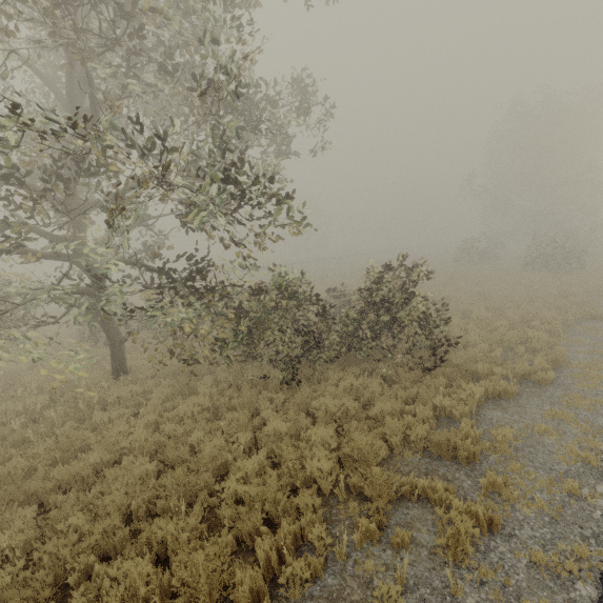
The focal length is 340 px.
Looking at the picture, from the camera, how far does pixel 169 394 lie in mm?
10204

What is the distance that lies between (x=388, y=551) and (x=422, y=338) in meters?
6.14

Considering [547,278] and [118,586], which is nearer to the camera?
[118,586]

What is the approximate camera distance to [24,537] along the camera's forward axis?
18.3 feet

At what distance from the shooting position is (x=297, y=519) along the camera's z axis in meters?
5.77

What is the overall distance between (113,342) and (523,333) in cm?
1551

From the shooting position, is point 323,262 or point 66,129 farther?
point 323,262

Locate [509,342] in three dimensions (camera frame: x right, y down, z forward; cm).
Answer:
(765, 150, 1231)

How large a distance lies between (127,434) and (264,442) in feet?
11.4

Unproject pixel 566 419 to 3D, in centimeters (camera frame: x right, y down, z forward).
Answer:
(603, 267, 765)

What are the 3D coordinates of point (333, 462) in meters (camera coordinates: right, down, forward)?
(0.66, 3.33, 7.06)

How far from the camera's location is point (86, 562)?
16.8 feet

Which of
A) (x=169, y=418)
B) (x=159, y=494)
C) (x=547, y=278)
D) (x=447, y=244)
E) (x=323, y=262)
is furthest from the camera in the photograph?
(x=447, y=244)

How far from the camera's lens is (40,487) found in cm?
671

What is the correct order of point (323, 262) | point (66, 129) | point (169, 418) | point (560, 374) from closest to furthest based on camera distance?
point (66, 129) → point (169, 418) → point (560, 374) → point (323, 262)

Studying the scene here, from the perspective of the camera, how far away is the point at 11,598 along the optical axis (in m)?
4.72

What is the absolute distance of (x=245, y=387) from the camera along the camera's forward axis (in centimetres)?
986

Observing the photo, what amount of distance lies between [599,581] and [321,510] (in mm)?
3646

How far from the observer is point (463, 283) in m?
24.3

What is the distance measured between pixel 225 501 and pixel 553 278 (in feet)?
89.8

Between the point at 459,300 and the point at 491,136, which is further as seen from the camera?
the point at 491,136

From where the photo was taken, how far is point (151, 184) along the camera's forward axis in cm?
417
